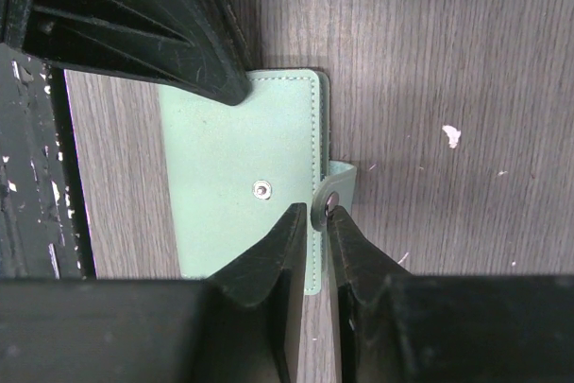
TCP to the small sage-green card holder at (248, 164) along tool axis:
3.6cm
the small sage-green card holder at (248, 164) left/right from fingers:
Left: 3.0cm
